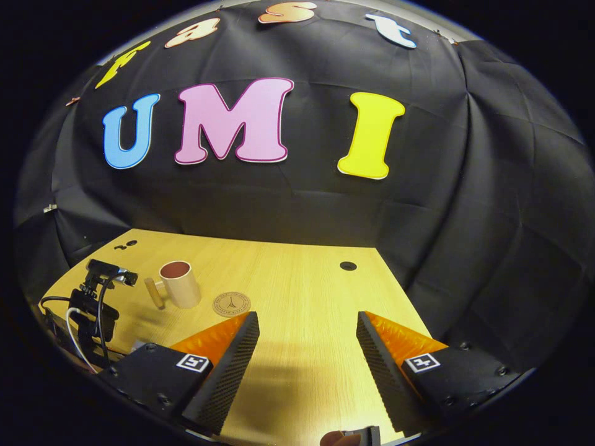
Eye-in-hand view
Q1. Can you measure pixel x=245, y=217 to pixel x=196, y=140?
(A) 0.126 m (B) 0.325 m (C) 0.078 m (D) 0.202 m
A1. B

Q2. camera distance: pixel x=196, y=140 less than pixel x=297, y=83?
(A) No (B) Yes
A2. A

Q3. Give me the depth of pixel x=344, y=133.
(A) 0.498 m (B) 0.782 m
A3. A

